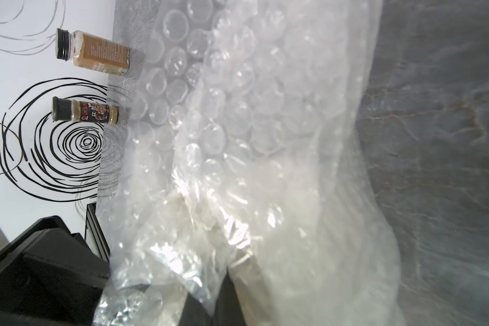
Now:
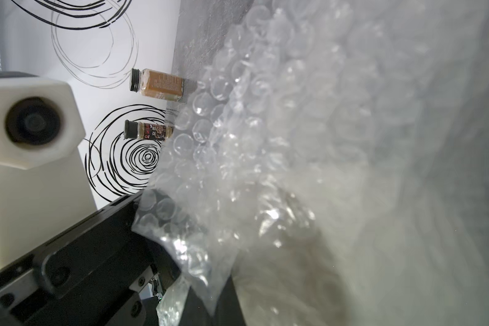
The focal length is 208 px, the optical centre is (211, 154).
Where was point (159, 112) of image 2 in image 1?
[99, 88]
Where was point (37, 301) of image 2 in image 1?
moved
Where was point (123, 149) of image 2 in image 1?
[53, 133]
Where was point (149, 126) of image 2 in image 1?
[87, 105]
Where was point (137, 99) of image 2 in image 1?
[68, 70]
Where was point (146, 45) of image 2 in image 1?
[76, 1]
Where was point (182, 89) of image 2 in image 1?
[128, 60]
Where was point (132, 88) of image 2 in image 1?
[60, 55]
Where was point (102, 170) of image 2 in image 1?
[25, 160]
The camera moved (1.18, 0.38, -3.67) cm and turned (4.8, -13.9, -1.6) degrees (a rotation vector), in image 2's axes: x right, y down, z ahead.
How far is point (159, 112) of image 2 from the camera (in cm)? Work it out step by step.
In image 1: (99, 88)
Lens distortion: small
Corrected for the turn = (99, 88) rotated by (-4.8, 13.9, 1.6) degrees = (161, 110)
Parallax in x = 161 − 159 = 2 px, too small to triangulate
Estimated depth ≈ 62.4 cm
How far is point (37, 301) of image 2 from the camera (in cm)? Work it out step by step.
In image 1: it moved, so can't triangulate
Estimated depth ≈ 7.8 cm
